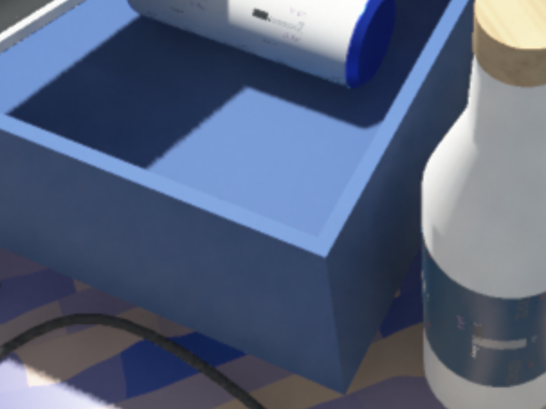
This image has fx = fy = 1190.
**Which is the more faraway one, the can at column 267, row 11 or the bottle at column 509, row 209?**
the can

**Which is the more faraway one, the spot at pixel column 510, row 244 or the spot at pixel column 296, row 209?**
the spot at pixel column 296, row 209

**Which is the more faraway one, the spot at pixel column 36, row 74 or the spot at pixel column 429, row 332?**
the spot at pixel column 36, row 74

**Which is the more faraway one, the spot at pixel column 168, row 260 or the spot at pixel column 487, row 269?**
the spot at pixel column 168, row 260

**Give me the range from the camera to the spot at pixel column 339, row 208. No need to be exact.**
426 millimeters

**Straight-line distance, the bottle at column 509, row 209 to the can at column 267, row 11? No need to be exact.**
237 millimeters

